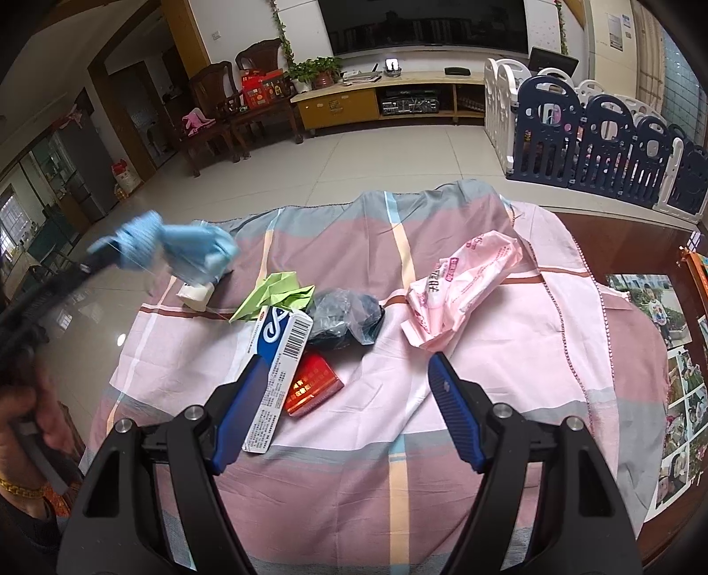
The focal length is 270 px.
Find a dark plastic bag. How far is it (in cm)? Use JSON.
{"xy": [348, 321], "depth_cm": 23.4}
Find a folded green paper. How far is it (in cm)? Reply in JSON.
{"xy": [277, 294], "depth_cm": 26.3}
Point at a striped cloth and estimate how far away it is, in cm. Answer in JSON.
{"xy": [398, 442], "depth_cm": 19.7}
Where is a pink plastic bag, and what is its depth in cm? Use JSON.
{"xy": [460, 288], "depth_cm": 22.4}
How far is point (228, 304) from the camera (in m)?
0.345
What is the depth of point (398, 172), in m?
1.391
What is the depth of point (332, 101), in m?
1.711
